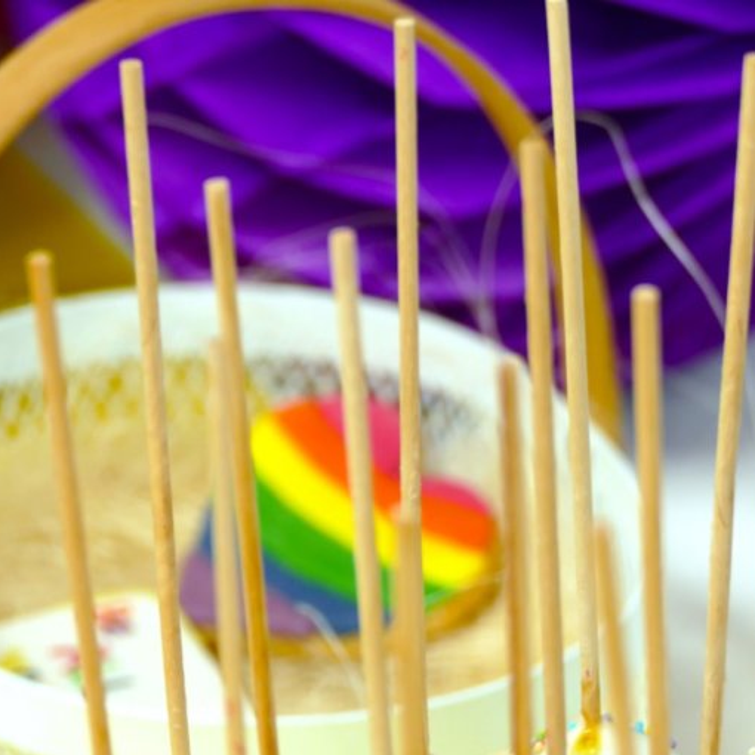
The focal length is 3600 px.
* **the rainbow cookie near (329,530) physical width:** 7.5 centimeters
